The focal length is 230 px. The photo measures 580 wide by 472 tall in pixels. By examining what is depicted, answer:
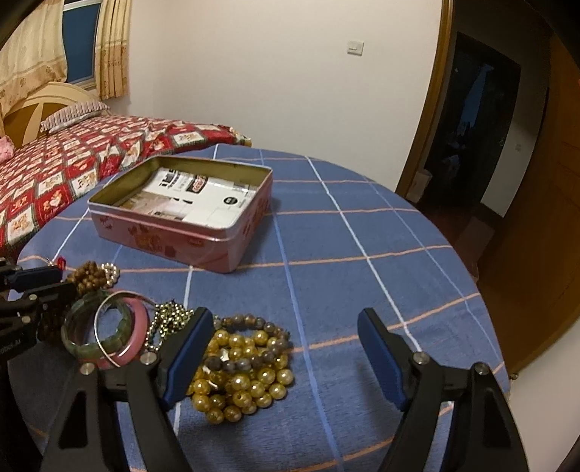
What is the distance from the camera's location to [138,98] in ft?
5.65

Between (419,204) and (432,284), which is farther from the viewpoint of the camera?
(419,204)

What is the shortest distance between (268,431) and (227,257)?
5.55 inches

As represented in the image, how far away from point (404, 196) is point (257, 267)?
1.32 metres

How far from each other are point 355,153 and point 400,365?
4.590 feet

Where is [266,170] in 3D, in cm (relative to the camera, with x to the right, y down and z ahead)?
(-3.0, -8.6, 29.6)

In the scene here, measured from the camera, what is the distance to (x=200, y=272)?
202 mm

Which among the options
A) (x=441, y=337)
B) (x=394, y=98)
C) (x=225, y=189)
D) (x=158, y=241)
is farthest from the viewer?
(x=394, y=98)

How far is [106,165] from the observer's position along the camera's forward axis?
1.231 ft

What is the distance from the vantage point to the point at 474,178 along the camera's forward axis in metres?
2.11

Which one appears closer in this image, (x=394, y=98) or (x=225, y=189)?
(x=225, y=189)

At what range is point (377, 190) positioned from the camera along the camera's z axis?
1.250 feet

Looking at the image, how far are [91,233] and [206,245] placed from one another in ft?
0.59

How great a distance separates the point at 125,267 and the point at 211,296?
102 mm

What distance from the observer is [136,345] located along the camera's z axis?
5.00 inches

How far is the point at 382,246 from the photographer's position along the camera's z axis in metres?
0.27

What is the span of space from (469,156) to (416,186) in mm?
1226

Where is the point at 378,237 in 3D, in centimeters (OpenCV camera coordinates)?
(11.2, 0.1, 27.8)

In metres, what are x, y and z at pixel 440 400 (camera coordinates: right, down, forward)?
(0.047, 0.049, 0.046)

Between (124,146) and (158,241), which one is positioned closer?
(158,241)

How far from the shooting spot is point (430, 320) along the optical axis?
178mm

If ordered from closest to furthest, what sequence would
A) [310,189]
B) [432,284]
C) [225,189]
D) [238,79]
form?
[432,284] → [225,189] → [310,189] → [238,79]

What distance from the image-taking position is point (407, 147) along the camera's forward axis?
1115 mm
